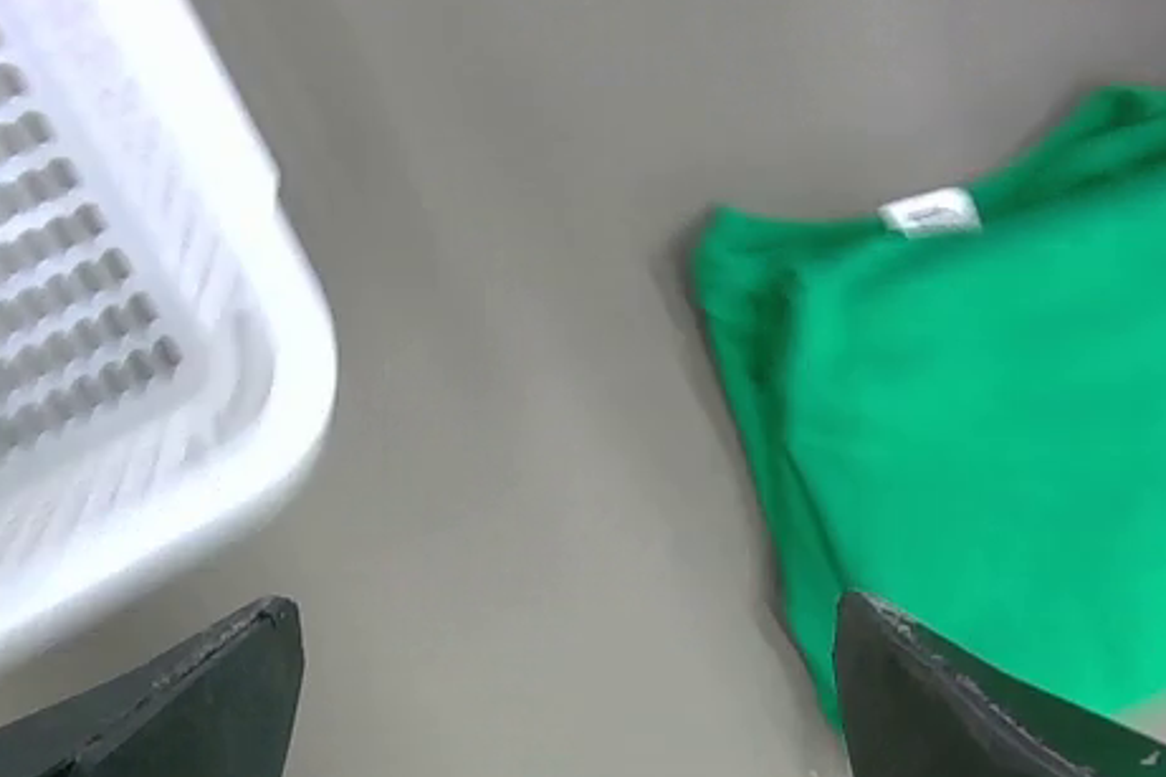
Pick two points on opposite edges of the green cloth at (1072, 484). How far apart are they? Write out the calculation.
Actual size ≈ 21.0 cm
Opposite edges: (987, 178), (1133, 704)
Apparent size = √((1133 − 987)² + (704 − 178)²) = 546 px
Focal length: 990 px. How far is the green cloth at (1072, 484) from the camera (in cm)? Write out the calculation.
Depth = focal length × actual size / apparent size = 990 × 21.0 / 546 = 38.1 cm
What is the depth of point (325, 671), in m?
0.346
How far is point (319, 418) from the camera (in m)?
0.236
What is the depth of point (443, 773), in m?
0.357
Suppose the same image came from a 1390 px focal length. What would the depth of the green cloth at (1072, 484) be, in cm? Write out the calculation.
Depth = focal length × actual size / apparent size = 1390 × 21.0 / 546 = 53.5 cm
